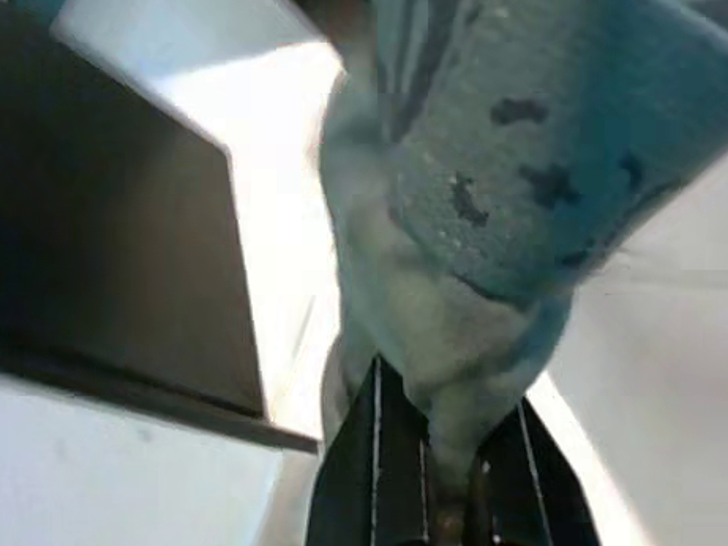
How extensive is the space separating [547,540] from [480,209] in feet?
0.124

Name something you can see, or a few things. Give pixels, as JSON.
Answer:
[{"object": "garment", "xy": [536, 161]}]

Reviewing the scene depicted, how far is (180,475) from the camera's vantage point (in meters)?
0.866

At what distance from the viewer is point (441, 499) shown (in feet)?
0.240

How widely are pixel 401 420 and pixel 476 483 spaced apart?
1.1cm

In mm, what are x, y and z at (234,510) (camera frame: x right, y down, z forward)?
(-187, 345, 933)

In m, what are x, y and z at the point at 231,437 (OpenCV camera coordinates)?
(-0.188, 0.234, 0.913)

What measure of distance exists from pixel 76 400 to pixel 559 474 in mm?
798

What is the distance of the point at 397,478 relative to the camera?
7.3cm

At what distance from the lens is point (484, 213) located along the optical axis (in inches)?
2.64

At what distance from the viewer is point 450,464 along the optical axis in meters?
0.074

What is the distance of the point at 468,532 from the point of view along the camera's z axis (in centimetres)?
7.2

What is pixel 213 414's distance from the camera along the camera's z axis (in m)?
0.905

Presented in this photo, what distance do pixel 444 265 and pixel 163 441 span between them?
2.784ft

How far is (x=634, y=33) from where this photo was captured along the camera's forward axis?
0.231ft
